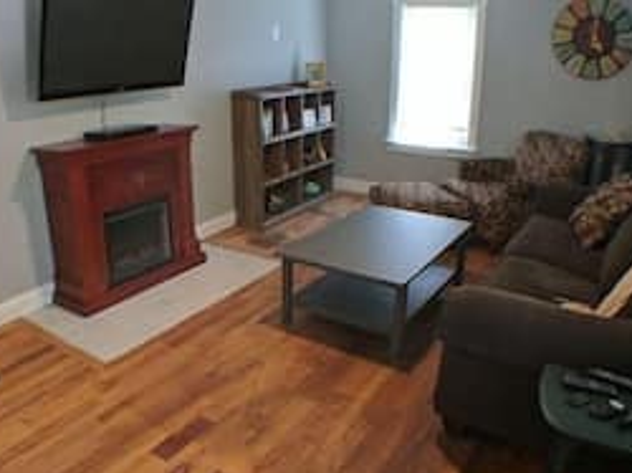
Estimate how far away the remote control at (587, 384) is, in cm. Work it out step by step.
Edge pixels: (561, 375), (619, 396)
True size across the line of sight ≈ 18.8 cm
Size in pixels = √((619 − 561)² + (396 − 375)²) = 62 px
Focal length ≈ 610 px
Distance from the camera = focal length × true size / size in pixels = 610 × 18.8 / 62 = 185.0 cm
